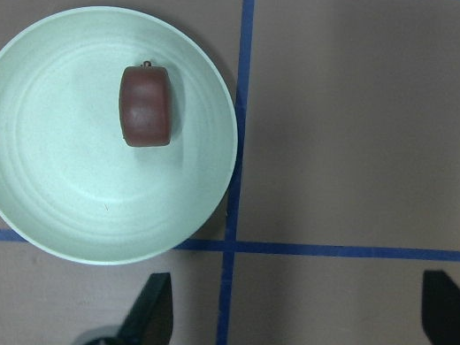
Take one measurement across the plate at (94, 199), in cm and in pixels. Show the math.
Physical span ≈ 20.1 cm
Opposite edges: (107, 7), (107, 264)
Apparent span = 264 − 7 = 257 px
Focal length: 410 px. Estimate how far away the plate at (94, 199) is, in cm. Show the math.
Distance from the camera = focal length × physical span ÷ apparent span = 410 × 20.1 ÷ 257 = 32.1 cm
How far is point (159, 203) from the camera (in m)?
0.348
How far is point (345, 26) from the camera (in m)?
0.358
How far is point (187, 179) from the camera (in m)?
0.348
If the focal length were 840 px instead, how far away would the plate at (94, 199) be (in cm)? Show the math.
Distance from the camera = focal length × physical span ÷ apparent span = 840 × 20.1 ÷ 257 = 65.7 cm
